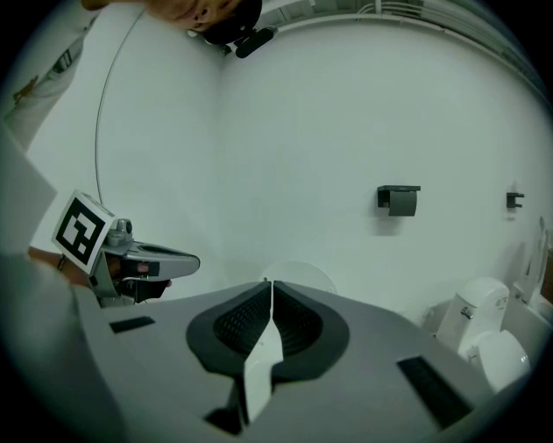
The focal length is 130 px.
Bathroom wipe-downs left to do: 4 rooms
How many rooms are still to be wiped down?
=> There are 4 rooms left to wipe down.
camera to the surface at (x=173, y=172) distance pls
Report lengths in cm. Leave out the unit.
=> 64.5
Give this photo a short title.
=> Gripper view of a white bathroom
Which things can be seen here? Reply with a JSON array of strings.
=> ["gripper", "hand-held device with a black-and-white square marker", "dark paper holder", "small dark wall fixture", "white toilet", "white wall", "person"]
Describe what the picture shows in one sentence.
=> A fisheye view from a gripper shows a white-walled bathroom with a toilet on the right, a dark paper holder on the wall, and a person partly in view at the top left near another device with a square marker.
